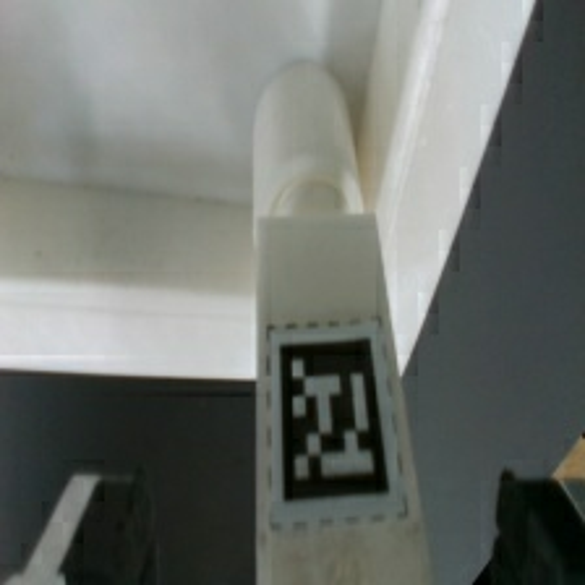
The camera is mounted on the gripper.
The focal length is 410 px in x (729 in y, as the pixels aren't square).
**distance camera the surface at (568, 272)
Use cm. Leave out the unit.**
18.6

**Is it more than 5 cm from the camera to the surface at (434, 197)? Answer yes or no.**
Yes.

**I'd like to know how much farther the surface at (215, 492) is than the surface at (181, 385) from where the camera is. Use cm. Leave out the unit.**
5.1

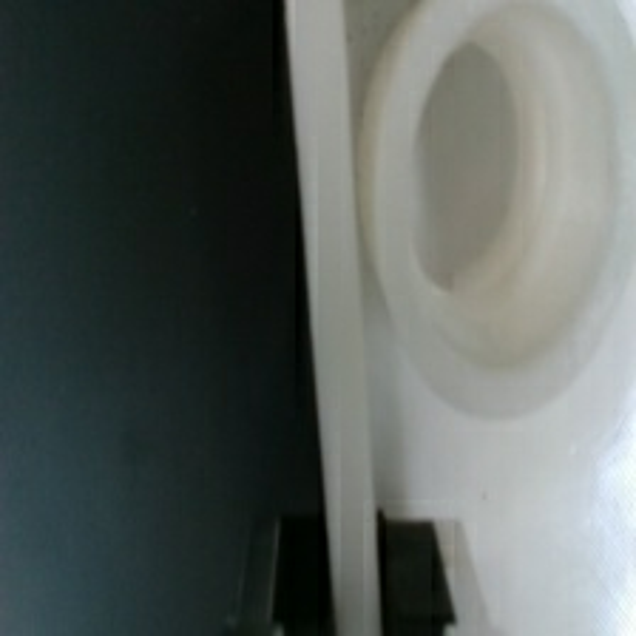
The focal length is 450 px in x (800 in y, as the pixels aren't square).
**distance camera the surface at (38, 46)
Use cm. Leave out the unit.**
9.6

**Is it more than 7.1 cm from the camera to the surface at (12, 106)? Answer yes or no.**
Yes.

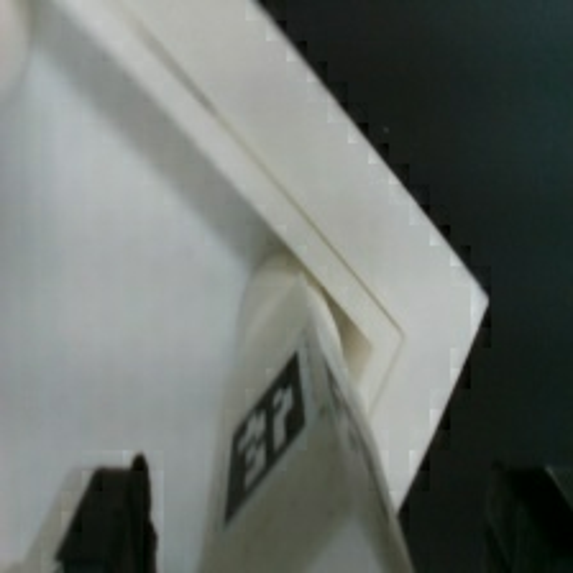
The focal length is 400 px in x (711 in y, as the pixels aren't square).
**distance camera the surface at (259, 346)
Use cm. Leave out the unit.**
11.3

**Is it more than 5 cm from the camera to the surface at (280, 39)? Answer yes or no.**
Yes.

